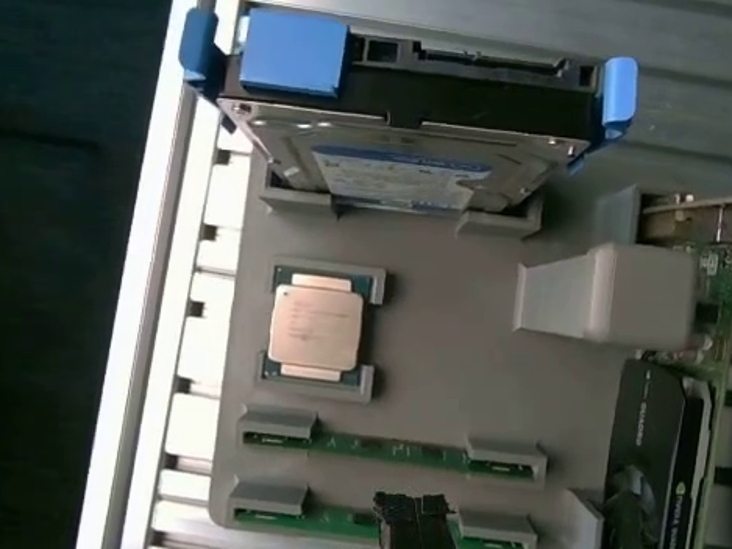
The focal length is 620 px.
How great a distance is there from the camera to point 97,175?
118.4 cm

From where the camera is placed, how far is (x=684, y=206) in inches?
9.58

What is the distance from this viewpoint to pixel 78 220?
1.182 meters

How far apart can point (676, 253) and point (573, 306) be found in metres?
0.034

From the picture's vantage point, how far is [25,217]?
1.190 m

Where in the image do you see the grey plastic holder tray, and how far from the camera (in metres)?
(445, 354), 0.304 metres

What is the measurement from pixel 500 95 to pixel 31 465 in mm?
1271

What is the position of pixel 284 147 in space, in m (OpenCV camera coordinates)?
(-0.026, -0.041, 0.202)

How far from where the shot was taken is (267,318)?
0.310 metres

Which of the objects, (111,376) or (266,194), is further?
(111,376)

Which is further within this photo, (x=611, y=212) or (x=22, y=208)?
(x=22, y=208)

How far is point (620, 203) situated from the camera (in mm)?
281

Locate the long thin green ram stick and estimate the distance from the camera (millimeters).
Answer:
(339,520), 290 millimeters

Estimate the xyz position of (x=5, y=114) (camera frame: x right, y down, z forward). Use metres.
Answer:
(-0.698, -0.310, 1.202)

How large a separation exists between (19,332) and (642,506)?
3.980 ft

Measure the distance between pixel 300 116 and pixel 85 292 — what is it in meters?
1.131

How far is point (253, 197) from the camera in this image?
31.3 centimetres

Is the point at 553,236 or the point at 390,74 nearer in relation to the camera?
the point at 390,74

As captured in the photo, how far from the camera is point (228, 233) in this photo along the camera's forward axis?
12.74 inches
